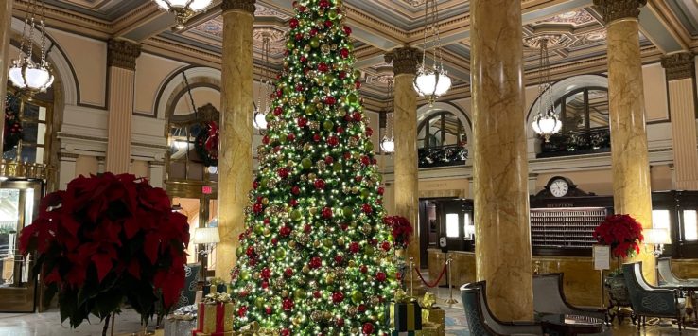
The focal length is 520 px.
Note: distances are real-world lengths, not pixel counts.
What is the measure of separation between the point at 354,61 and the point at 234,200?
387 cm

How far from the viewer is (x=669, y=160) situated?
12562mm

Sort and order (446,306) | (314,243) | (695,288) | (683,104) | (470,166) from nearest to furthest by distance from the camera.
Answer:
(314,243) < (695,288) < (446,306) < (683,104) < (470,166)

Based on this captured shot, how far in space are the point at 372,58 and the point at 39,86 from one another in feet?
24.9

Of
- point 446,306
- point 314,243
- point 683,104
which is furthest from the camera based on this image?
point 683,104

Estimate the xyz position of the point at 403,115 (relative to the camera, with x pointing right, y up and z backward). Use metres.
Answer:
(1.21, 1.15, -11.59)

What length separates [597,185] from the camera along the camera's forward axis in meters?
13.8

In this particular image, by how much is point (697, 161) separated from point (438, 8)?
7.03 metres

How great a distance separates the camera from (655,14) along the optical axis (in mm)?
9789

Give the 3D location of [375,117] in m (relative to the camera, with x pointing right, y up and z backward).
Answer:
(0.92, 1.77, -18.45)

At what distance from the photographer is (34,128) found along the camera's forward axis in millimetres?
10383

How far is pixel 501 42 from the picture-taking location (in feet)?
15.8

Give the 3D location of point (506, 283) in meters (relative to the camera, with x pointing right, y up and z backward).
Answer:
(1.38, -1.01, -4.57)

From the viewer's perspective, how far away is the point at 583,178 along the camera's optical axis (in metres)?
14.0

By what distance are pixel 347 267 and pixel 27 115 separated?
8.76 metres

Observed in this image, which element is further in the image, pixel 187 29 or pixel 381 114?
pixel 381 114

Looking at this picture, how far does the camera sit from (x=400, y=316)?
370 centimetres

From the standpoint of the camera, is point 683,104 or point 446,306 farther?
point 683,104

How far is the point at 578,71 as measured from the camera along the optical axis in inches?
564

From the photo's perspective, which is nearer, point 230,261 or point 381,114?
point 230,261

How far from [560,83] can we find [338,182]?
39.6ft

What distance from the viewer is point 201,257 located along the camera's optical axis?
12.6m

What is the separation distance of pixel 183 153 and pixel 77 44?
131 inches
